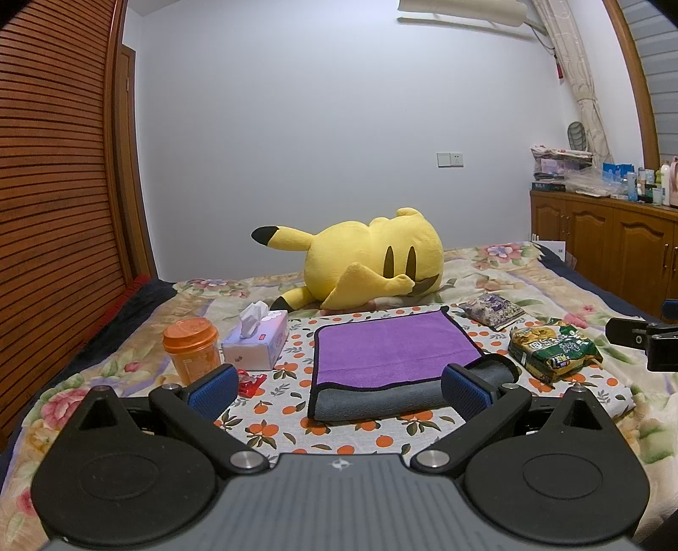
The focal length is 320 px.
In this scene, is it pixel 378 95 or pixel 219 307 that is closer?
pixel 219 307

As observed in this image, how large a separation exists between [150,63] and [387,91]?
1.655 meters

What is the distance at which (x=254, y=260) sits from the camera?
1.927 m

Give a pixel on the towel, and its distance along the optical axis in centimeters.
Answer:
[394, 346], 58.4 centimeters

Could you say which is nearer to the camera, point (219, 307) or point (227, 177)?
point (219, 307)

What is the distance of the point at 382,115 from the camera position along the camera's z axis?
5.472 ft

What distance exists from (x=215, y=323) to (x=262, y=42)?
1791 mm

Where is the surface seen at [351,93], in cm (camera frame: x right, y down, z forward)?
(5.7, -119.9, 161.8)

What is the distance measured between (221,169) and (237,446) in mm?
1982

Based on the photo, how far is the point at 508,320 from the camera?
61.1 cm

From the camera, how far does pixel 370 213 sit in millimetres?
1860

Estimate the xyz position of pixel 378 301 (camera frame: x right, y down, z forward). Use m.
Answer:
(0.098, 0.021, 0.855)

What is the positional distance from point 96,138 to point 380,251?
96.6cm

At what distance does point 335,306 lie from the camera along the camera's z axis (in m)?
0.804

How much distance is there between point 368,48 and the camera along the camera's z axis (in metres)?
1.516

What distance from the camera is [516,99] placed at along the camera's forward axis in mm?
1600

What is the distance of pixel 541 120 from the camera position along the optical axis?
1.631 m

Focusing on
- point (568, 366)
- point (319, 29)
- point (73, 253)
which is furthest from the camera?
point (319, 29)

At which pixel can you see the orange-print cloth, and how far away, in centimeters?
(293, 409), 43.3 centimeters
